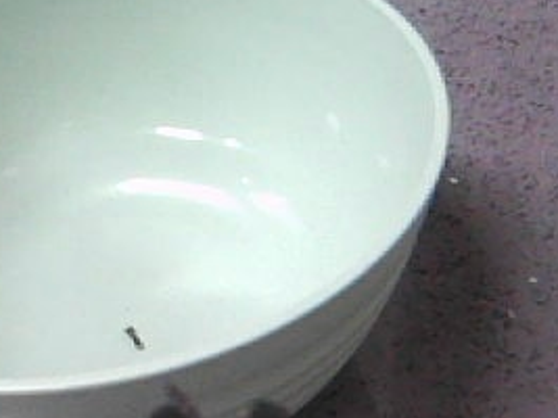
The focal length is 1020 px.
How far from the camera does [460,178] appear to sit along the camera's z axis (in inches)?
15.53

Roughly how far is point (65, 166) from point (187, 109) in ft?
0.158

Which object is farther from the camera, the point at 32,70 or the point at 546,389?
the point at 32,70

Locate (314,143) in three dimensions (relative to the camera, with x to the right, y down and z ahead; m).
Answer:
(0.012, -0.022, 0.338)

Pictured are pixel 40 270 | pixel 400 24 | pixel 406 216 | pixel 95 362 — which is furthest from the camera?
pixel 40 270

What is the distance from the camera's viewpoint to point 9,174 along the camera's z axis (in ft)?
1.166

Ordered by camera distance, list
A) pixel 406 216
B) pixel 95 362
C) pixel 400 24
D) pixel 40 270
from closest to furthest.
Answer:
pixel 406 216
pixel 400 24
pixel 95 362
pixel 40 270

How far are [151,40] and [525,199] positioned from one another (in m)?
0.149

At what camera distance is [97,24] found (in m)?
0.352

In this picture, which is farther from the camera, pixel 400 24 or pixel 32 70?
pixel 32 70

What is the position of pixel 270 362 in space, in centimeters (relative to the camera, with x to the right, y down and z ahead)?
(-0.2, 3.3, 21.8)

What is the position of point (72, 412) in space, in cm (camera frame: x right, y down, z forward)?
(-4.2, 4.1, 20.6)

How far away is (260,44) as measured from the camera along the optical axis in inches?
13.51

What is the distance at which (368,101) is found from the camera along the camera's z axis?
0.312m

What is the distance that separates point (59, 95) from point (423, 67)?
14.1 centimetres

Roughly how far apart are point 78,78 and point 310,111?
85mm

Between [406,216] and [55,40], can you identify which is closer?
[406,216]

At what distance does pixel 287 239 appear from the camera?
0.342m

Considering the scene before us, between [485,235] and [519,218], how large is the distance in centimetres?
1.6

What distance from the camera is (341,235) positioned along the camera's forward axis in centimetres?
32.1

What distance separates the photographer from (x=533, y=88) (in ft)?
1.438

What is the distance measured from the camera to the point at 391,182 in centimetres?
29.2

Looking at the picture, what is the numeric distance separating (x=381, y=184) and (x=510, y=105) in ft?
0.489
